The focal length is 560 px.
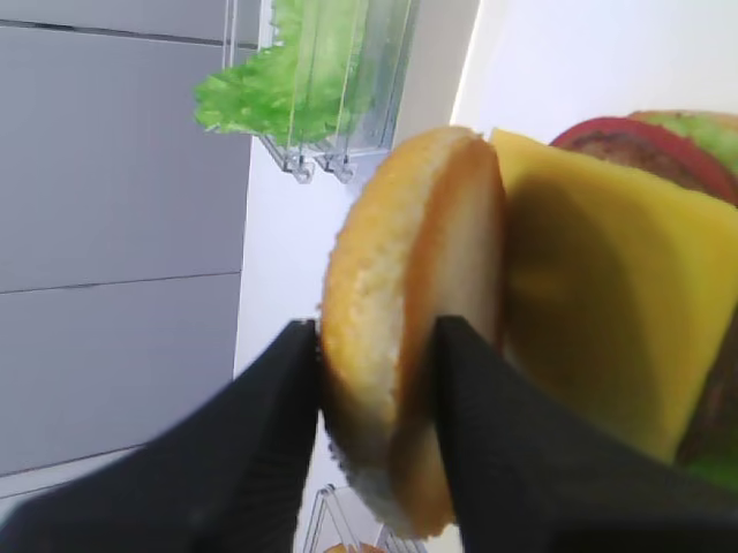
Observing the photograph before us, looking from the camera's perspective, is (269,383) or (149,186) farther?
(149,186)

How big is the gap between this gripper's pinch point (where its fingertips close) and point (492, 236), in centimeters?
4.9

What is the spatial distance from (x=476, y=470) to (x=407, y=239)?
0.137 ft

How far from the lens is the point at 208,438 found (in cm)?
7.3

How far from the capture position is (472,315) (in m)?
0.14

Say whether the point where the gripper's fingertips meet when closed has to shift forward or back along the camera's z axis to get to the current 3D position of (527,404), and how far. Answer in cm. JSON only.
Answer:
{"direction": "back", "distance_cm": 4.0}

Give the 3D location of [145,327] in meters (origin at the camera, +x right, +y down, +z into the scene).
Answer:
(-0.434, 0.149, 1.099)

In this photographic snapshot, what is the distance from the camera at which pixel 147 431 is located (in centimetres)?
123.8

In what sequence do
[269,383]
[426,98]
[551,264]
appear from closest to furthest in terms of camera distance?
[269,383], [551,264], [426,98]

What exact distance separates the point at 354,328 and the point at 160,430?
4.211ft

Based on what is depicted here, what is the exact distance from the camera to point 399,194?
0.367 ft

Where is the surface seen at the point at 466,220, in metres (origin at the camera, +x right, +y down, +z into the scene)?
(0.021, -0.007, 0.124)

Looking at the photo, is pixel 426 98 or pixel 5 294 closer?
pixel 426 98

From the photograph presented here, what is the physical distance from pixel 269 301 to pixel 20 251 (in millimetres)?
561

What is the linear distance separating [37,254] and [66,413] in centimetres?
36.7

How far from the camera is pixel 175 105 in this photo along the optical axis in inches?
35.21

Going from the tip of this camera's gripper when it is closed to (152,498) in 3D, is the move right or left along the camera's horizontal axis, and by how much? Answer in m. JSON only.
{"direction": "left", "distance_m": 0.023}

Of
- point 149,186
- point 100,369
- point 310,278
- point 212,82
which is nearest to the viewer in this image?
point 212,82

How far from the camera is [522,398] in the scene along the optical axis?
0.08 meters

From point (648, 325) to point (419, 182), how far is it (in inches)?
2.29

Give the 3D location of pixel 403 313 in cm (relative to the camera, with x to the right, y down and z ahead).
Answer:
(0.6, 1.1, 10.1)

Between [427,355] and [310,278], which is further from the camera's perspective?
[310,278]

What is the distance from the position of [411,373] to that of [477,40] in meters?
0.20

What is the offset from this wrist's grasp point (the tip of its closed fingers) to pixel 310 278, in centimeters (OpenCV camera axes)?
(-5.0, -0.5, 33.7)

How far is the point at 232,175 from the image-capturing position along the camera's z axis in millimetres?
1014

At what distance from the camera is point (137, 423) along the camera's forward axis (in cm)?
121.2

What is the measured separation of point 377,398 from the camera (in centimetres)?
10.1
